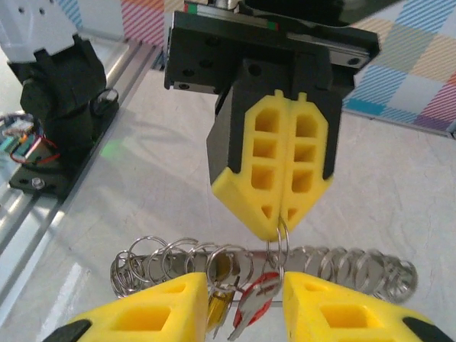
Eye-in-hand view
A helper must lay a rope straight from the camera to one object. Which requires the shortest rope, the yellow-tagged key at (219, 304) or the base mount at (53, 91)?
[a] the base mount [b] the yellow-tagged key
=> [b]
If a divider were set up midway between the base mount at (53, 91) and the yellow-tagged key at (219, 304), which compartment would the yellow-tagged key at (219, 304) end up in, from the camera's view: left or right?
[a] right [b] left
=> [a]
Which border of the frame, left or right, lies nearest the base mount at (53, 91)?
[a] left [b] right
=> [a]
Trimming the image from the top edge downward, which of the base mount at (53, 91) or the yellow-tagged key at (219, 304) stays visible longer?
[a] the yellow-tagged key [b] the base mount
=> [a]
